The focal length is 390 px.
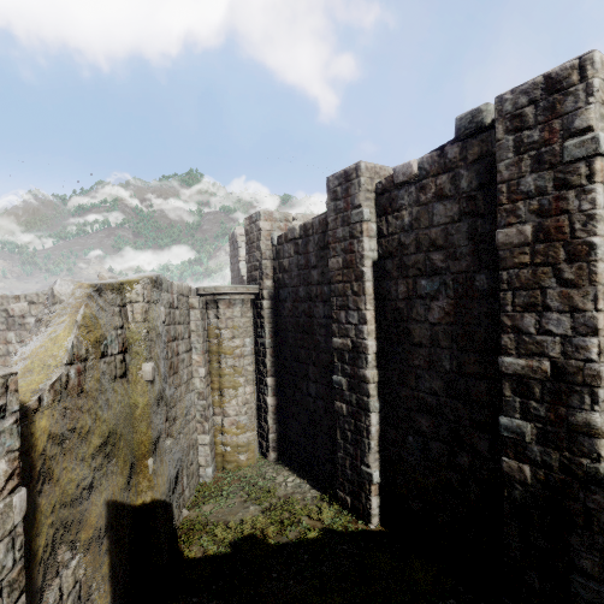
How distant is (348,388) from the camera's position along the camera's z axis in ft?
30.9

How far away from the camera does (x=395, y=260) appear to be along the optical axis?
343 inches

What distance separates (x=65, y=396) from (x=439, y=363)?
6526 mm

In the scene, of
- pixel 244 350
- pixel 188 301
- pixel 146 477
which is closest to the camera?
pixel 146 477

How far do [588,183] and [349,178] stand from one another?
4.84 meters

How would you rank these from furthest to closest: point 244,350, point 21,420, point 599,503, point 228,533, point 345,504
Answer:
1. point 244,350
2. point 345,504
3. point 228,533
4. point 599,503
5. point 21,420

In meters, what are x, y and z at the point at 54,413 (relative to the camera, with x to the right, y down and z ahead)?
(-2.95, 1.33, 4.27)

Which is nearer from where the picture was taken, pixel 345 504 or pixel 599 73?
pixel 599 73

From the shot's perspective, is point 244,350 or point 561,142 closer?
point 561,142

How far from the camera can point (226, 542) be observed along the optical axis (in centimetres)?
845

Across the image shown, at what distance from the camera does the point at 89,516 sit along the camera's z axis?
4.88 meters

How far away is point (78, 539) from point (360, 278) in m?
7.13

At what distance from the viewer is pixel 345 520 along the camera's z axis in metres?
9.04

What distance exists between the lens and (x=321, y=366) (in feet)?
36.0

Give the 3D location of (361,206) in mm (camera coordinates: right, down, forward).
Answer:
(1298, -2108, 8991)

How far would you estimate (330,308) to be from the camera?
10.6 meters

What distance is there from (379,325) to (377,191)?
303 cm

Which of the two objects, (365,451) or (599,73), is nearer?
(599,73)

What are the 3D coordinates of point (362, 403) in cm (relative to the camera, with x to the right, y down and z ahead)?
(140, 241, 899)

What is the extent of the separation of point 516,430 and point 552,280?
231 cm

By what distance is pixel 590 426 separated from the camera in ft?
17.5

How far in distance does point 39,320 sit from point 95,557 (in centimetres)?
346

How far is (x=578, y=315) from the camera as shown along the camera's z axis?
553 centimetres
